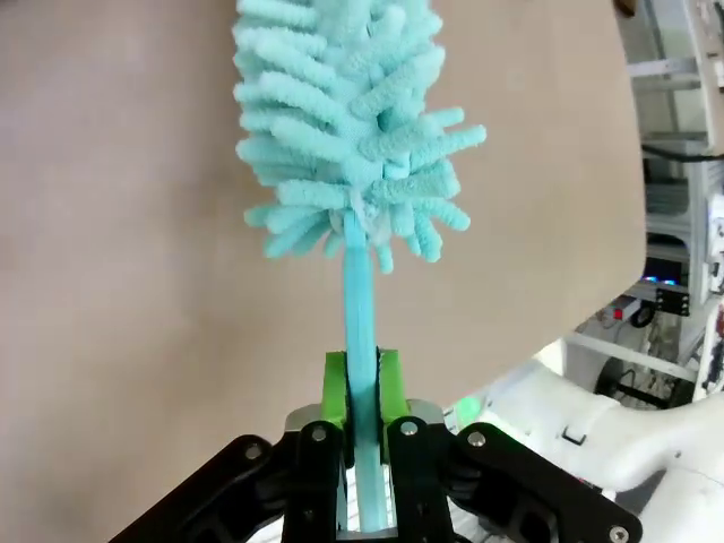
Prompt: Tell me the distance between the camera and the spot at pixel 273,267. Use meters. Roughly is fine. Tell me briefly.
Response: I'd estimate 0.26 m.

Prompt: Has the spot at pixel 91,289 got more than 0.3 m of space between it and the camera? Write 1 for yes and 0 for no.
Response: 0

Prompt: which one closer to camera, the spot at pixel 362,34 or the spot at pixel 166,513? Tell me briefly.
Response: The nearer one is the spot at pixel 166,513.

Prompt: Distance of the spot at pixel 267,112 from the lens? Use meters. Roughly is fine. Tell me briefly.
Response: That's 0.11 m.

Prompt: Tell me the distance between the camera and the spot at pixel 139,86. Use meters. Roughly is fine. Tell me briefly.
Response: 0.20 m or so.

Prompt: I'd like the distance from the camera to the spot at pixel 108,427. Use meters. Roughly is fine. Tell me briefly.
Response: I'd say 0.22 m.

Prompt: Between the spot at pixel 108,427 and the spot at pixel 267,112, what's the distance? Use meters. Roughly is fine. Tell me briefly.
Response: Approximately 0.23 m.

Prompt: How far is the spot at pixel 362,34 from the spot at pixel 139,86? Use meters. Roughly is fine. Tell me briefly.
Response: 0.17 m

